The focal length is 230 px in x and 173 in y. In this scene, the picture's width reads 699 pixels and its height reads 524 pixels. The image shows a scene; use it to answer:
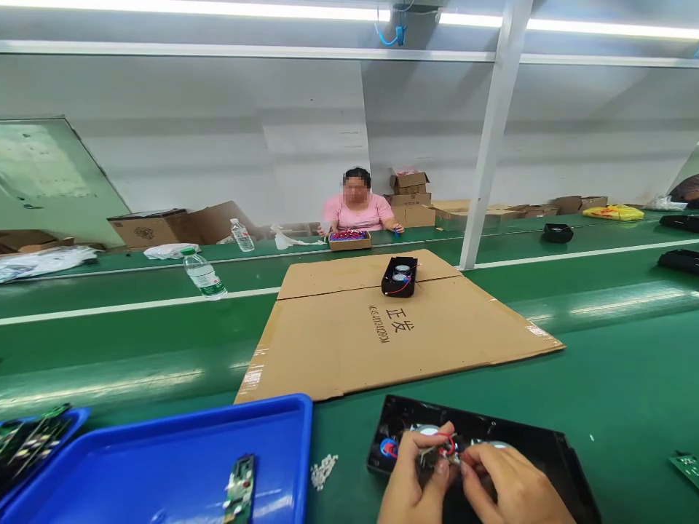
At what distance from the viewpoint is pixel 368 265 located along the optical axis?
2.937ft

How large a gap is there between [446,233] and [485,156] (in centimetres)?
82.8

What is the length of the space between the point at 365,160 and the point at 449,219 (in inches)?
61.23

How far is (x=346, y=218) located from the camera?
1.542 meters

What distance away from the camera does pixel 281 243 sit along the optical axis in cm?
128.3

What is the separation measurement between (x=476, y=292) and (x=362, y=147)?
2.348 metres

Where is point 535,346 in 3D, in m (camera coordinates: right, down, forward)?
(0.378, 0.228, 0.420)

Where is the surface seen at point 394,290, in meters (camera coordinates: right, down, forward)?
(0.129, 0.107, 0.636)

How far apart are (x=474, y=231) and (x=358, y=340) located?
0.590m

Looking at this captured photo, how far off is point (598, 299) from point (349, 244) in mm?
931

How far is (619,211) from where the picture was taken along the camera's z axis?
1282 millimetres

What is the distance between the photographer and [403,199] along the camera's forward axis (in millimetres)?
2776

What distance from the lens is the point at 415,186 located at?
2.909 metres

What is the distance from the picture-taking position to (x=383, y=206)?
1.568 m

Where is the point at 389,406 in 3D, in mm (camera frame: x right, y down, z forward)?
(58, 272, 321)

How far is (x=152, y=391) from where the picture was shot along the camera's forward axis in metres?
0.498

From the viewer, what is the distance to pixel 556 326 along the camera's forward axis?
0.474 m
